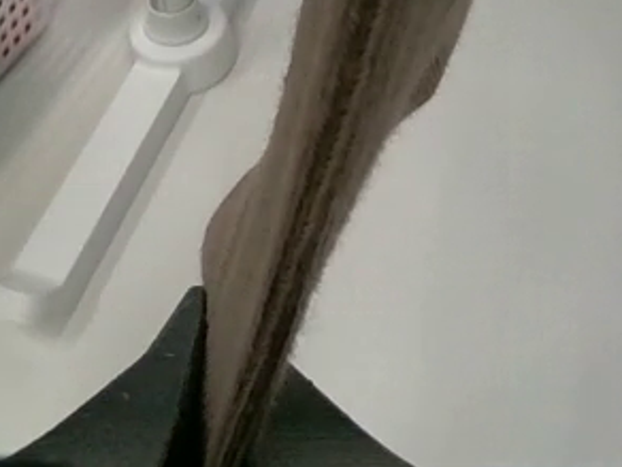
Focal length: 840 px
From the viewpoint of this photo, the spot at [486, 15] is 18.7 in away.
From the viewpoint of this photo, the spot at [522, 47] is 18.1 in away.
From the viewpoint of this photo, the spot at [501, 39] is 18.3 in away.
